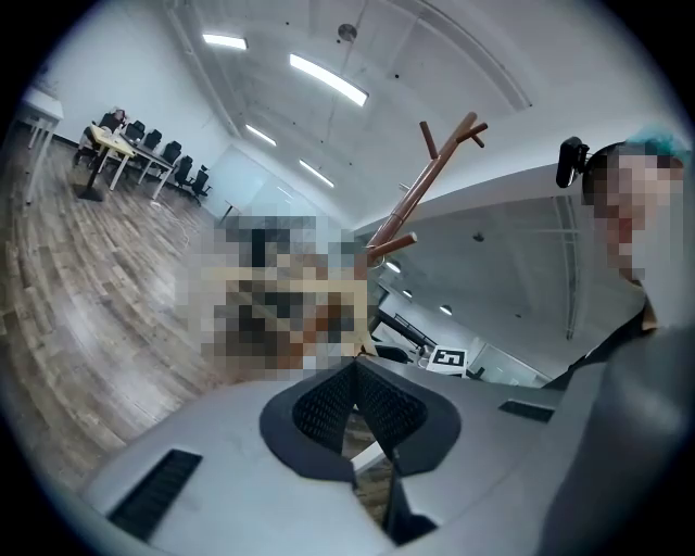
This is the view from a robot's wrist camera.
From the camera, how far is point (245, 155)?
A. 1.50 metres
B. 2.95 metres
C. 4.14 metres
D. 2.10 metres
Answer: C
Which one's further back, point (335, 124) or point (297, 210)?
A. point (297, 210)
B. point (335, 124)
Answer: A
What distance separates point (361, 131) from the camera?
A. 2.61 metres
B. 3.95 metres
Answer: A
